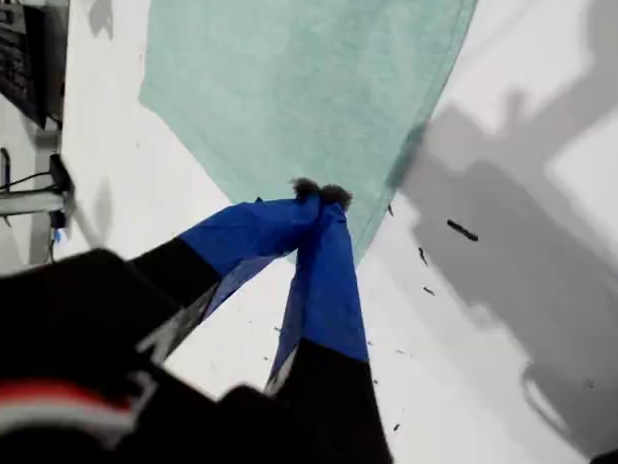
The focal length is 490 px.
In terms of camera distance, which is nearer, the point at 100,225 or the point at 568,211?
the point at 568,211

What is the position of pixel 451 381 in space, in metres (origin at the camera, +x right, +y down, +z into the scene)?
(0.069, 0.073, 0.241)

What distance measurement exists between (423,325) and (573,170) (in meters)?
0.102

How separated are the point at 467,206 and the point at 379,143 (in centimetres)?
5.5

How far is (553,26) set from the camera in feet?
0.593

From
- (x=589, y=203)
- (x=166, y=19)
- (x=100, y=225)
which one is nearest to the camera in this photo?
(x=589, y=203)

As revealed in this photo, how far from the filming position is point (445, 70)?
0.701 ft

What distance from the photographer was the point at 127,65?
1.427 ft

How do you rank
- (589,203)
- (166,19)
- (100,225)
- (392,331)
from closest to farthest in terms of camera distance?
(589,203)
(392,331)
(166,19)
(100,225)

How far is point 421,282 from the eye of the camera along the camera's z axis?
0.244 metres

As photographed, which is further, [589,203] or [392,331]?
[392,331]

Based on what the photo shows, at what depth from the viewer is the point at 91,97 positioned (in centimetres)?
50.4

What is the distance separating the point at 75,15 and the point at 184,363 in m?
0.363

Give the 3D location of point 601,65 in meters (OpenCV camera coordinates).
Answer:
(0.101, -0.057, 0.172)

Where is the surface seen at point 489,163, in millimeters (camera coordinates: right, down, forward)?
(76, -29, 208)

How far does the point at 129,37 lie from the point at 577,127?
370 millimetres

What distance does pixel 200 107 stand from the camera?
0.357 meters

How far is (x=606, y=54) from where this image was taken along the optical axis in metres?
0.170

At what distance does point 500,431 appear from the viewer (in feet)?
0.739

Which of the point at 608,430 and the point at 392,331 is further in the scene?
the point at 392,331

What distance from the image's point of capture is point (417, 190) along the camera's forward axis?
0.237 m

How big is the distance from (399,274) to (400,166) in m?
0.055

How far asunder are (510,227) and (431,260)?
4.3cm
